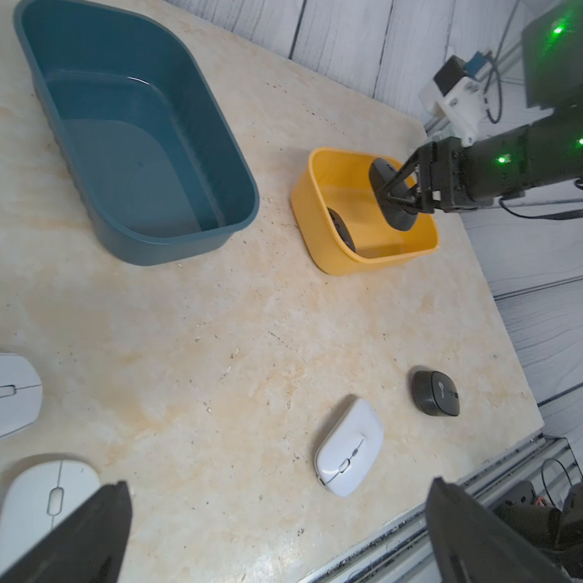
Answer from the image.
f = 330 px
length estimate for the white mouse at (351, 448) (cm) = 10
